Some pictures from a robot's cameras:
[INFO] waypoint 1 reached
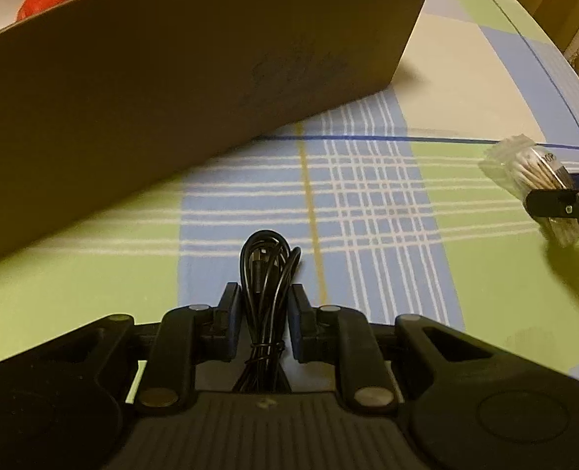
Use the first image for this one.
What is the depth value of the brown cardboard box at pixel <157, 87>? 13.3 centimeters.
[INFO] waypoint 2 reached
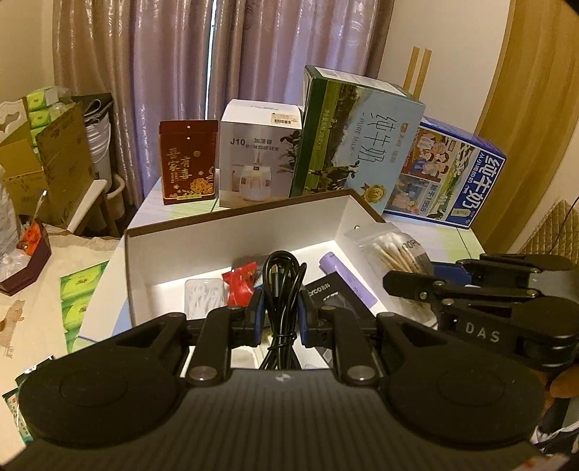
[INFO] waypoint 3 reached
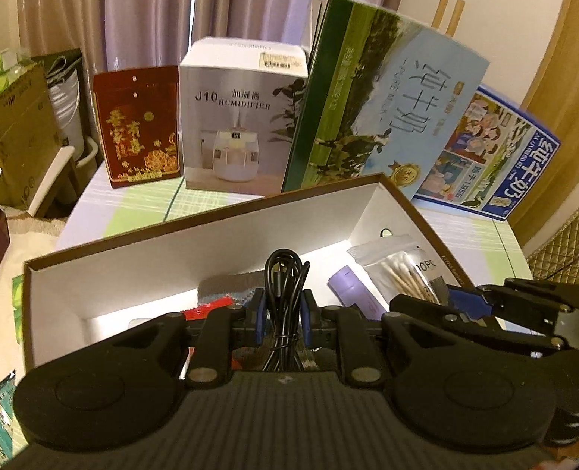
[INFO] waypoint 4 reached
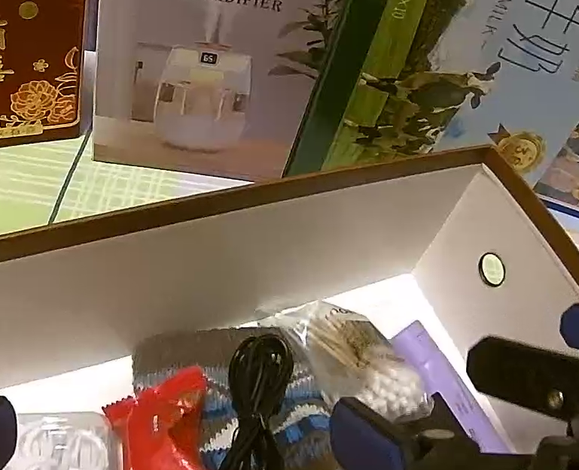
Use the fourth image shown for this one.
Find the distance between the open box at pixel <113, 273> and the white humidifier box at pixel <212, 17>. 16.1 centimeters.
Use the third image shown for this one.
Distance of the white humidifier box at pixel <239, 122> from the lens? 28.6 centimeters.
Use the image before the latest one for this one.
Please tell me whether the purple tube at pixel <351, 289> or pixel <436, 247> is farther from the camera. The purple tube at pixel <351, 289>.
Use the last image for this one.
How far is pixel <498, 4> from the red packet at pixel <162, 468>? 30.0 centimeters.
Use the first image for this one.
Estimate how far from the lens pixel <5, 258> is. 15.8 centimeters.
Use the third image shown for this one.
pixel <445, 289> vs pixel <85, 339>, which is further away Pixel <85, 339>.
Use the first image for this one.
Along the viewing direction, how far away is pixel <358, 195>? 20.7 centimeters.
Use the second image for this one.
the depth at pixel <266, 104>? 46.0 centimeters.
